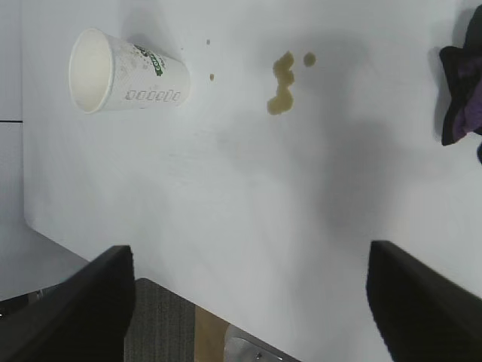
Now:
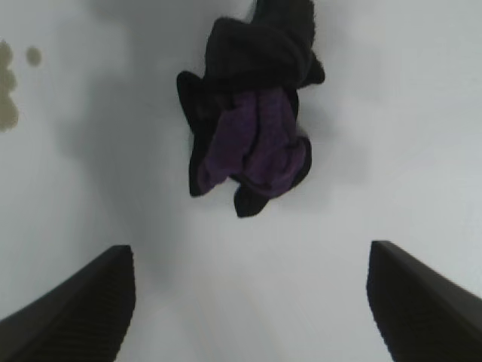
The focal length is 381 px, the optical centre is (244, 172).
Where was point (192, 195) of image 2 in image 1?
[443, 143]
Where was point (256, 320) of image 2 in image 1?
out of view
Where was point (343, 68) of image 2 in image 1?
out of view
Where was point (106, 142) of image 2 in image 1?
[360, 114]
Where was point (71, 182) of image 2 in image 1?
[328, 147]
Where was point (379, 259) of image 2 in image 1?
on the gripper
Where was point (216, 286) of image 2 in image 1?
[453, 231]
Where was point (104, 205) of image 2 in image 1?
[353, 164]
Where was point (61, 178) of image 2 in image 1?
[320, 144]
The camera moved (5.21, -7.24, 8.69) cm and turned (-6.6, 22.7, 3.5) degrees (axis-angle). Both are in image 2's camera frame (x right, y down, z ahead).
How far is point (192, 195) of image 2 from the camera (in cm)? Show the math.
Match in image 1: (443, 143)
Lens distortion: small
With the camera's turn undone = (443, 143) rotated by (6.6, -22.7, -3.5) degrees = (275, 97)
Parallax in y = 97 - 195 = -98 px
Pixels from centre = 97 - 172 = -75 px
Depth = (focal length · move down - pixels from centre · move ahead) / parallax = (381 · (-7.24) - (-75) · 8.69) / (-98) = (-2758.44 - (-651.75)) / (-98) = -2106.69 / (-98) = 21.5 cm
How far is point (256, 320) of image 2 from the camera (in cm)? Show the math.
Match in image 1: out of view, so can't triangulate
Depth ≈ 24.4 cm
